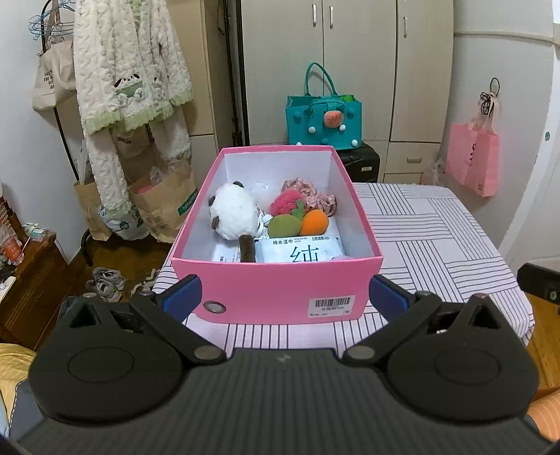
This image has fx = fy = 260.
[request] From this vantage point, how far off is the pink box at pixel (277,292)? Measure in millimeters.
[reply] 247 millimeters
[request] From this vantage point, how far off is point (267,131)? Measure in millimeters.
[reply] 1124 millimeters
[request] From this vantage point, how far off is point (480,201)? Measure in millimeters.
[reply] 918 millimeters
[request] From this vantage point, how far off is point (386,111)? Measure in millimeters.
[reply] 1104 millimeters
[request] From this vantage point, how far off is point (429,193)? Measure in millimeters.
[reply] 528 millimeters
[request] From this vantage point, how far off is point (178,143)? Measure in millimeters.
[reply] 1152 millimeters
